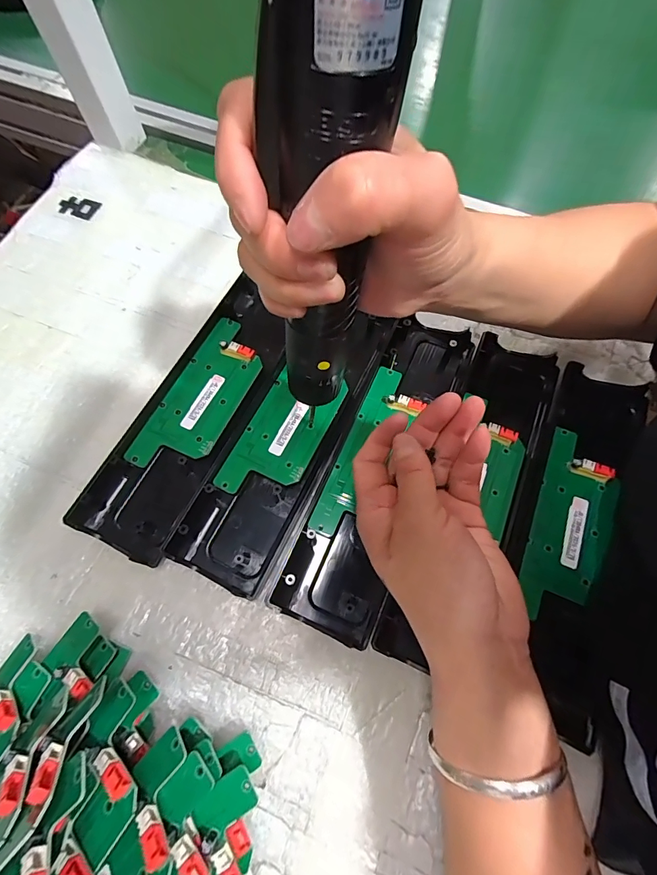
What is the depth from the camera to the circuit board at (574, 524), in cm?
26.9
